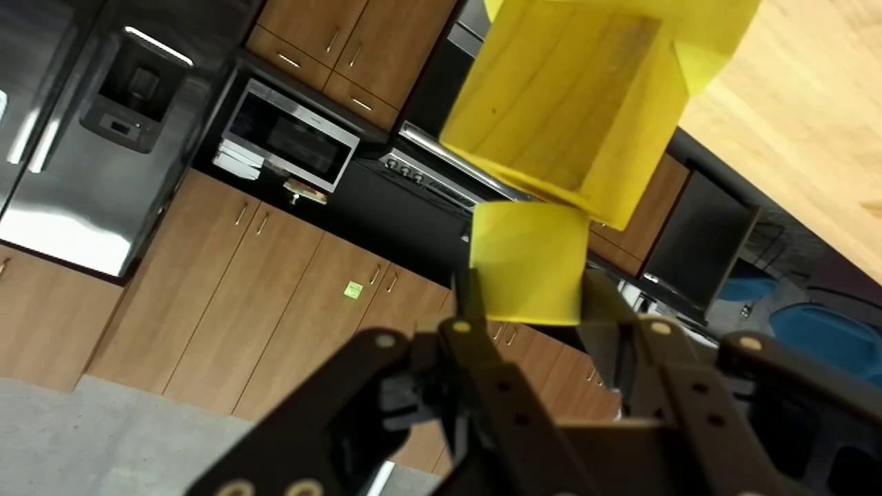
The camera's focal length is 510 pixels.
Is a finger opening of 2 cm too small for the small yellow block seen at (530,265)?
Yep
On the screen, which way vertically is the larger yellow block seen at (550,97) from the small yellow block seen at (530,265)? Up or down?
Up
